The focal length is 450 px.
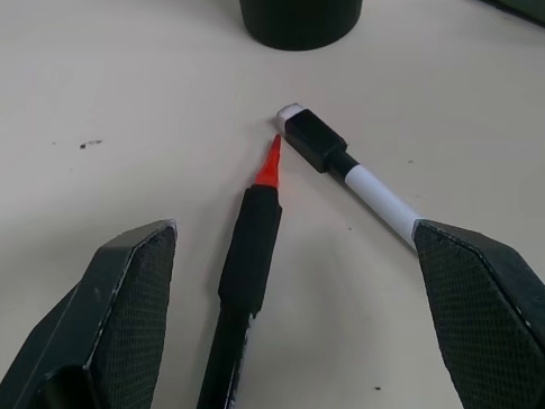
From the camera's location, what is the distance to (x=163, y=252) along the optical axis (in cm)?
9.8

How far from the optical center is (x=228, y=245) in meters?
0.155

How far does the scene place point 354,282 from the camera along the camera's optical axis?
0.473 feet

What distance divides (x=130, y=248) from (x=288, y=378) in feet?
0.237

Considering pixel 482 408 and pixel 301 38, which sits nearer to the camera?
pixel 482 408

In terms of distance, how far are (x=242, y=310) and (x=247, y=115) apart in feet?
0.288

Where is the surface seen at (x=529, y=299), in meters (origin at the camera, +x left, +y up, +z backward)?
(-0.039, -0.014, -0.069)

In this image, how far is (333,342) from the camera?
0.438ft

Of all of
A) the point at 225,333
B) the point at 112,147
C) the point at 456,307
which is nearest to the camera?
the point at 456,307

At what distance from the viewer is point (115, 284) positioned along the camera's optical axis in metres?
0.069

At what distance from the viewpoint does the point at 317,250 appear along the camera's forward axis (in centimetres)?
15.2

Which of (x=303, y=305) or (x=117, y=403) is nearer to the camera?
(x=117, y=403)

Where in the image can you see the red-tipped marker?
[239,296]

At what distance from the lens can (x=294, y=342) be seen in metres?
0.135

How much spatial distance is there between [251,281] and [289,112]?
73 mm

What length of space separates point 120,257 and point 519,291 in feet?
0.212

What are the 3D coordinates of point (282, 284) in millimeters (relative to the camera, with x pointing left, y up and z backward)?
(-3, -26, -146)

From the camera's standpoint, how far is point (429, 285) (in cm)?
10.0
